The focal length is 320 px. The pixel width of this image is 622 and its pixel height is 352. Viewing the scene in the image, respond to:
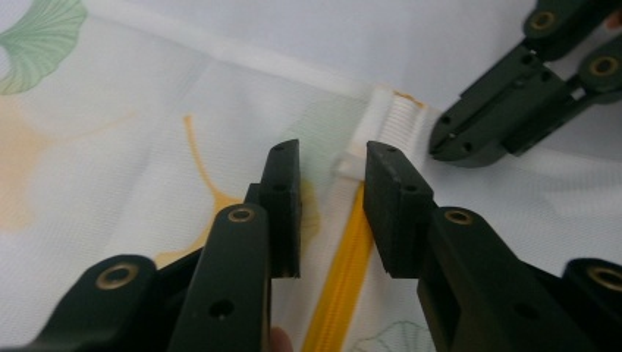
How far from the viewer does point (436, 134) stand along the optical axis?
0.108 meters

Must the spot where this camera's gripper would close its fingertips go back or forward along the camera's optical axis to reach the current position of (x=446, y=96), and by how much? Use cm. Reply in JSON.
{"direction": "forward", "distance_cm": 2.5}

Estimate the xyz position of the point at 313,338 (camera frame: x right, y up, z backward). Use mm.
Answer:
(1, -49, -97)

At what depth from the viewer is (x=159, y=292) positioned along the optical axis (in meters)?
0.057

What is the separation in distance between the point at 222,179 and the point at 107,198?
39 millimetres

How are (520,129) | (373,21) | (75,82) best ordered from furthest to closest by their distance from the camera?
1. (373,21)
2. (75,82)
3. (520,129)

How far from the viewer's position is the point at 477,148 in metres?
0.099

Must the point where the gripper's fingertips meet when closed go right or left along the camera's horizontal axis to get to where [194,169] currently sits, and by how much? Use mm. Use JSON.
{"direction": "left", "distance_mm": 46}

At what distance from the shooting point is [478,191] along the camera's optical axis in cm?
11.6

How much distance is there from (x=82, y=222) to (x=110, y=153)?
25 mm

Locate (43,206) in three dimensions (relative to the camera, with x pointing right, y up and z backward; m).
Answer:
(-0.090, -0.010, -0.106)

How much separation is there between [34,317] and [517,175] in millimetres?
165

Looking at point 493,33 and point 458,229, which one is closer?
point 458,229

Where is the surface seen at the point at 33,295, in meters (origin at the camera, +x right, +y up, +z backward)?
(-0.085, -0.036, -0.097)

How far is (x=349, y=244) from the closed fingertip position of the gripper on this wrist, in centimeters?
2.9

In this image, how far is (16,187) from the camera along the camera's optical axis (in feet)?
0.351

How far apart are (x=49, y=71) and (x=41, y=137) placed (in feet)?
0.090

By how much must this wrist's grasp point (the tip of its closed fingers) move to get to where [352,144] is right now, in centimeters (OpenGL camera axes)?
(1.1, 0.7, -0.9)

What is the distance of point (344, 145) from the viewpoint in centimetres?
11.8

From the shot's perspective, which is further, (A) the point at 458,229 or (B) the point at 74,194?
(B) the point at 74,194

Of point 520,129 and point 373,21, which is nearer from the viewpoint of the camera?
point 520,129

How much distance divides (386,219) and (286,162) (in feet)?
0.099

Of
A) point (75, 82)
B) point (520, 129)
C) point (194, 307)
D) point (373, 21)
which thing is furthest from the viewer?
point (373, 21)

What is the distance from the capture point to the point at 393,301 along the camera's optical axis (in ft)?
0.335

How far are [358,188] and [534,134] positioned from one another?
0.056 metres

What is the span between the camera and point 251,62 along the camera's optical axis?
0.421ft

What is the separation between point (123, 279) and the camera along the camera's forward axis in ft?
0.178
